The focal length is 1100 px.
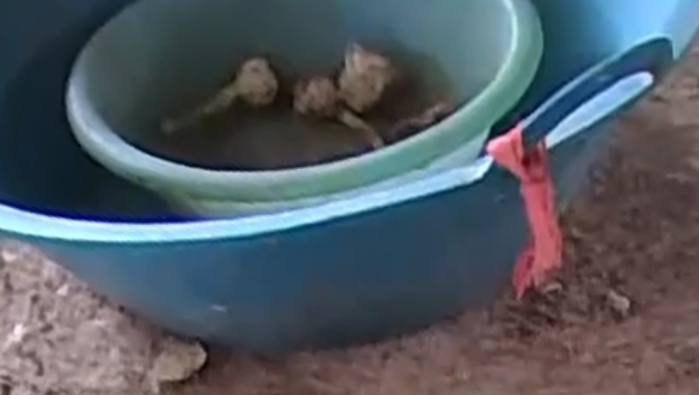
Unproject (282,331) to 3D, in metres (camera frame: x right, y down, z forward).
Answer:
(-0.038, 0.077, 0.631)

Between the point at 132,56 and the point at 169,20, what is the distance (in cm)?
4.5

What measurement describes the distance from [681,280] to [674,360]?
0.206 ft

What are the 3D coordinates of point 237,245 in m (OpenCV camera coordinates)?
(-0.052, 0.022, 0.508)

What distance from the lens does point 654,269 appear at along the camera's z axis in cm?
68.9

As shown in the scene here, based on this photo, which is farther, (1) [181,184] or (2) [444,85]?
(2) [444,85]

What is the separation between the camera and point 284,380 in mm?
649

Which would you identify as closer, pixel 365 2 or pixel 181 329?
pixel 181 329

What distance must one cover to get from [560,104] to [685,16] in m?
0.149

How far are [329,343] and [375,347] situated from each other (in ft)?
0.093

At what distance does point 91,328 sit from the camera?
69.8 centimetres

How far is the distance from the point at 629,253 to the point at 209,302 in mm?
278

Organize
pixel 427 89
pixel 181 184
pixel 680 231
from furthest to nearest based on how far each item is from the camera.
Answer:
pixel 427 89 → pixel 680 231 → pixel 181 184

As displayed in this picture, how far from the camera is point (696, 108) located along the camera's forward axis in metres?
0.806

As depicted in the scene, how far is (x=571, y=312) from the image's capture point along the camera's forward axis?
669mm

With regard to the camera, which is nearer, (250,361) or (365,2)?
(250,361)

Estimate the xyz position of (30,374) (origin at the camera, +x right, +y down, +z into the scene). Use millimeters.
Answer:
(-196, 109, 673)

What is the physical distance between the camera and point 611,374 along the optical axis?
62.8 centimetres

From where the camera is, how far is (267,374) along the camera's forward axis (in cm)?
65.3

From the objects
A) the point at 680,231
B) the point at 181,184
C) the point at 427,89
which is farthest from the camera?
the point at 427,89

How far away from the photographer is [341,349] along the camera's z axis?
0.653m

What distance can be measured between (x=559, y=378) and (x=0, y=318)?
362mm

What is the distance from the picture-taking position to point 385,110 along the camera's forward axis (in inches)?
31.56
